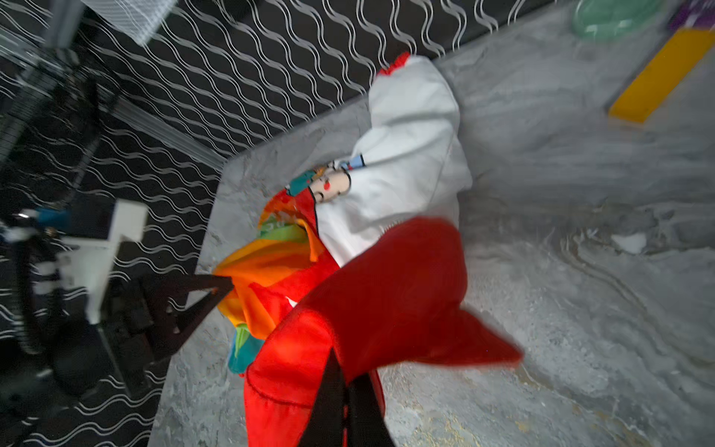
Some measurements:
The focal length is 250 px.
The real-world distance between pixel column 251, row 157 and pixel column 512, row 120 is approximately 61cm.
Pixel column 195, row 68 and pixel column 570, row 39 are 66cm apart.
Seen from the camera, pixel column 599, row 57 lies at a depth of 29cm.
